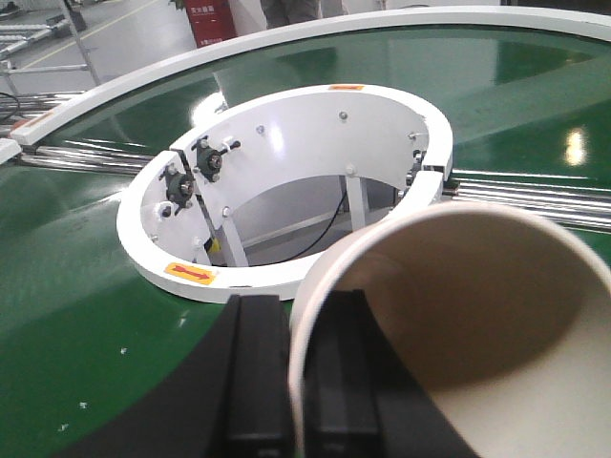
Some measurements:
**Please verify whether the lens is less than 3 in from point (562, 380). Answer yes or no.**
No.

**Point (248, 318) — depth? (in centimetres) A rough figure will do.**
11 cm.

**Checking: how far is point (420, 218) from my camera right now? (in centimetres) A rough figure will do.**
11 cm.

